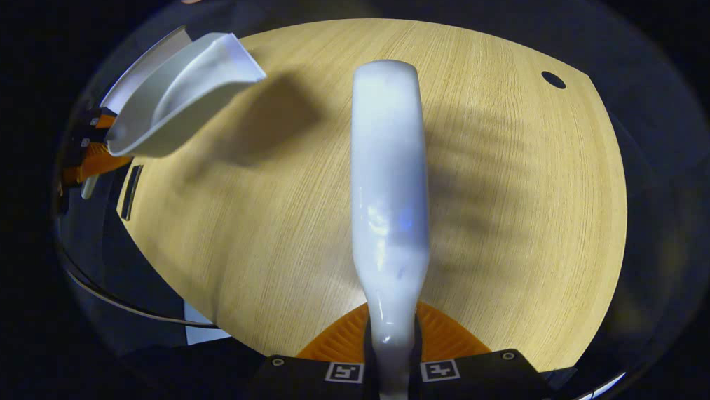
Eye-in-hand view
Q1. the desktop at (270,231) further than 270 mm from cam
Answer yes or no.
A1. No.

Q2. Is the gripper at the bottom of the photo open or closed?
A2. Closed around something white

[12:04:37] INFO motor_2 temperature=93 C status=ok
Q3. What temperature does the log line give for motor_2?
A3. 93 C

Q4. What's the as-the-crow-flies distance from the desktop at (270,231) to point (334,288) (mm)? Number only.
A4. 90

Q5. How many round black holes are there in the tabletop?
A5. There is one round black hole in the tabletop.

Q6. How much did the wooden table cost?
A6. I can't tell the table's price from a photo.

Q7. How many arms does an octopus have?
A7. Eight arms

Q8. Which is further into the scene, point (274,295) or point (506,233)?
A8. point (274,295)

